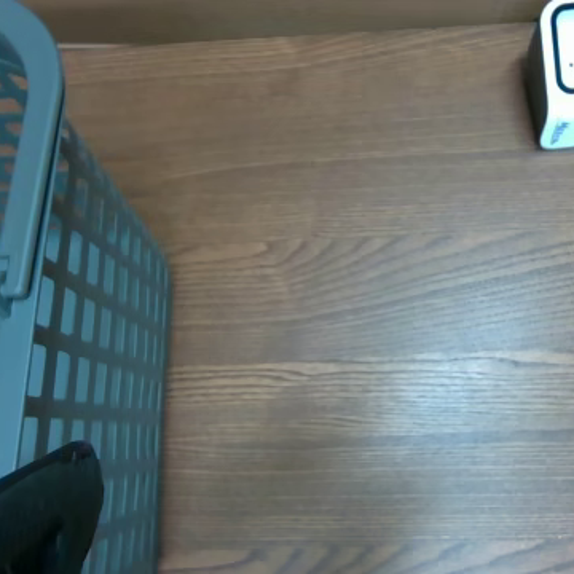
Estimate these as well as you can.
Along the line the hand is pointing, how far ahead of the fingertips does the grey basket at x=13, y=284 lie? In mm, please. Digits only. 133
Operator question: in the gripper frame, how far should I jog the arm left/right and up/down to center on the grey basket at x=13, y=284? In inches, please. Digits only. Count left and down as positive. (+6.1, +1.0)
